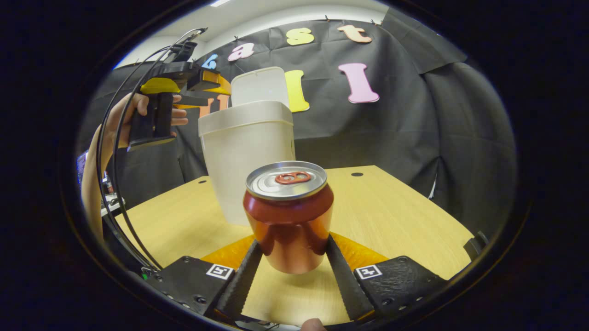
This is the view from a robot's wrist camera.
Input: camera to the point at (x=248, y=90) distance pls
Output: It's 39.3 cm away.
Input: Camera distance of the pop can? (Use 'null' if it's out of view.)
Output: Depth: 8.2 cm.
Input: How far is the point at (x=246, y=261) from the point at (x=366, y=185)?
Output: They're about 49.2 cm apart.
